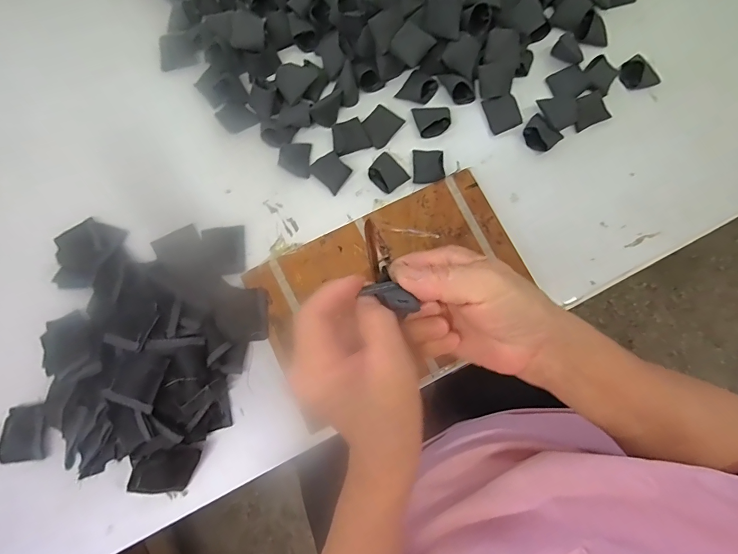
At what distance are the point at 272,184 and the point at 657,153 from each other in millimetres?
440

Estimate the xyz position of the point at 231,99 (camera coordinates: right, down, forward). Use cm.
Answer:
(-15.9, -20.5, 46.4)

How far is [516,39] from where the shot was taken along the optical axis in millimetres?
442

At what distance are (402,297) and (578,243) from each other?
29.6 centimetres

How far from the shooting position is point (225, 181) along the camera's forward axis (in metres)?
0.464

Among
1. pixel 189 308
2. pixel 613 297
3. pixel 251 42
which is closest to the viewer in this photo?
pixel 189 308

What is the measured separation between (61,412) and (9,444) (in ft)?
0.250

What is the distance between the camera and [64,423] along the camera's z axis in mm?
390

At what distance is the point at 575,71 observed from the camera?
0.457m

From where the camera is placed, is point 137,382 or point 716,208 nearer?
point 137,382

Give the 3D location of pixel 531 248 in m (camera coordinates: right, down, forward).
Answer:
(0.174, -0.031, 0.431)

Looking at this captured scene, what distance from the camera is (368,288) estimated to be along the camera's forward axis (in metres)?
0.241

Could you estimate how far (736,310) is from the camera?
3.695 feet

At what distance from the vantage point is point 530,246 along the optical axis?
0.432 m

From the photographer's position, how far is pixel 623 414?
266 millimetres

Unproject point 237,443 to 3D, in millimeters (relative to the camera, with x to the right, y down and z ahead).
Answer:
(-136, 172, 416)

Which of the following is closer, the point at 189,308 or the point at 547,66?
the point at 189,308

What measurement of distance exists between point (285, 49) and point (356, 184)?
18.9 centimetres

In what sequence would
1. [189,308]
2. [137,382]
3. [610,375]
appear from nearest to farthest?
[610,375] < [137,382] < [189,308]

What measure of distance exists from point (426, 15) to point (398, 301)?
36.8 centimetres

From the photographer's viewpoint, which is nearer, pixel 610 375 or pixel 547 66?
pixel 610 375

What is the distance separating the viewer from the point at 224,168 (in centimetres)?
46.9

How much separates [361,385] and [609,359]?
158mm
